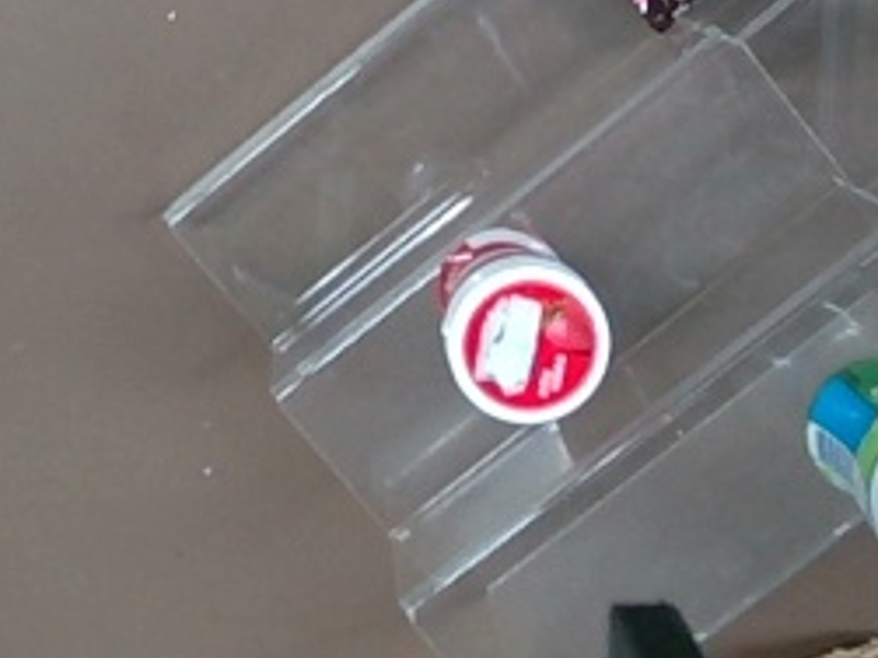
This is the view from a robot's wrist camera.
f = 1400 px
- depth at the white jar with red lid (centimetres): 40.8
